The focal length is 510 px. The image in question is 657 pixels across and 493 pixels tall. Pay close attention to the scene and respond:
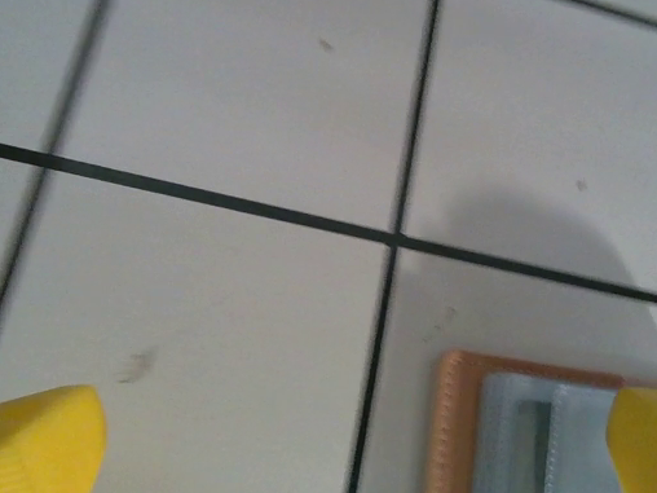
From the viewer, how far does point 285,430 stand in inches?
5.45

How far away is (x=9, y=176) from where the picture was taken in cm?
13.9

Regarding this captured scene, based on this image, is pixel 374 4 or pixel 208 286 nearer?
pixel 208 286

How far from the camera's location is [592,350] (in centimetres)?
15.4

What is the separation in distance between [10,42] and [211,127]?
0.200 feet

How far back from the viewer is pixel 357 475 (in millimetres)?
139

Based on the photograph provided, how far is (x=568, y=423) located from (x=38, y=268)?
148 millimetres

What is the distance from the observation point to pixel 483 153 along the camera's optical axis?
16.0cm

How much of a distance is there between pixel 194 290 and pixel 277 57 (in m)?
0.07

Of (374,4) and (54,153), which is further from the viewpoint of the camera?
(374,4)

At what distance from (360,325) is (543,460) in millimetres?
60

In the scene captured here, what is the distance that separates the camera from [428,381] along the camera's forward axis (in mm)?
146

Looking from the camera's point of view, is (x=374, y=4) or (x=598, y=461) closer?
(x=598, y=461)

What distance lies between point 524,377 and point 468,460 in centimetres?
2.7

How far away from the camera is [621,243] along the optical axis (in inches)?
6.35

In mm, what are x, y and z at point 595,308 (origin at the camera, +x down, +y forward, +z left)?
(19, 156, -83)

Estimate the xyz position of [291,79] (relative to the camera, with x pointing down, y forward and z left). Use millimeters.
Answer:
(-51, 155, 11)

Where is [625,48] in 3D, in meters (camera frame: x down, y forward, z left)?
(-0.070, 0.174, -0.105)

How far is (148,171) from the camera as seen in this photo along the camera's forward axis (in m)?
0.14

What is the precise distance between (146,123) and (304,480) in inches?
4.24

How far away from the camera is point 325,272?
0.481ft
